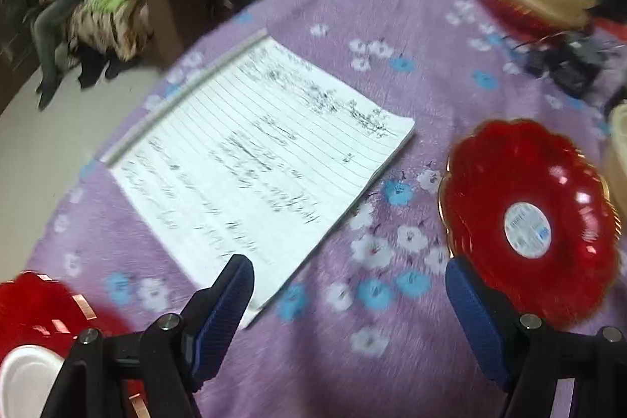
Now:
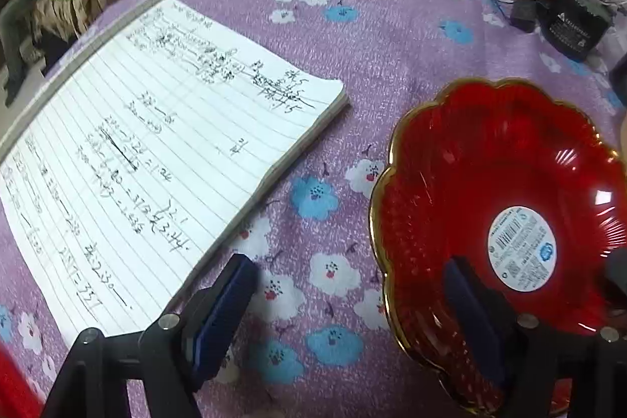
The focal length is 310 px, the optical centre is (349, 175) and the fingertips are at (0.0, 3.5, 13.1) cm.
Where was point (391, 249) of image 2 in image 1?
[449, 224]
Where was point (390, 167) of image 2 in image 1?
[448, 174]
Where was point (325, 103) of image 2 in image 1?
[403, 133]
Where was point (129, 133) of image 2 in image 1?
[259, 144]
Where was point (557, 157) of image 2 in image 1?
[551, 170]
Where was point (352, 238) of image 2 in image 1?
[422, 217]
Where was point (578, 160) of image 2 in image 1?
[566, 173]
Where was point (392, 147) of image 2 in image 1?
[449, 162]
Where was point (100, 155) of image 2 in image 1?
[234, 158]
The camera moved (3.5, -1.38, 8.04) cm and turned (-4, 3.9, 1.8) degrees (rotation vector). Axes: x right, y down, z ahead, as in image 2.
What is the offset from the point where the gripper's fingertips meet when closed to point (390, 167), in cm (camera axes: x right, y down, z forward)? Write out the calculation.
Same point in image 1: (448, 174)
Lens distortion: too large to triangulate
Depth by eye: about 11.7 cm
Right of the camera = (x - centre x) * depth / focal length = (390 - 349) * 11.7 / 310 = 1.5 cm
Down from the camera = (y - centre y) * depth / focal length = (167 - 175) * 11.7 / 310 = -0.3 cm
From the fingertips = (right, down, depth) - fingertips = (1.5, -0.3, 11.7) - (0.0, 3.5, 13.1) = (1.5, -3.8, -1.4) cm
Between the fingers? no
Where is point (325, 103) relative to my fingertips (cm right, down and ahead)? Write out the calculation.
Same point in image 1: (403, 133)
Lens distortion: small
Without the rotation = (403, 133) rotated by (4, -3.9, -1.8) degrees = (380, 110)
Disparity in x = 380 - 325 = 55 px
Pixels from centre = 380 - 349 = 31 px
Depth = (focal length * move right - pixels from centre * move ahead) / disparity = (310 * 3.5 - 31 * 8.04) / 55 = (1085 - 249.24) / 55 = 835.76 / 55 = 15.2 cm
Right of the camera = (x - centre x) * depth / focal length = (325 - 349) * 15.2 / 310 = -1.2 cm
Down from the camera = (y - centre y) * depth / focal length = (103 - 175) * 15.2 / 310 = -3.5 cm
From the fingertips = (right, down, depth) - fingertips = (-1.2, -3.5, 15.2) - (0.0, 3.5, 13.1) = (-1.2, -7.0, 2.1) cm
Between the fingers? no
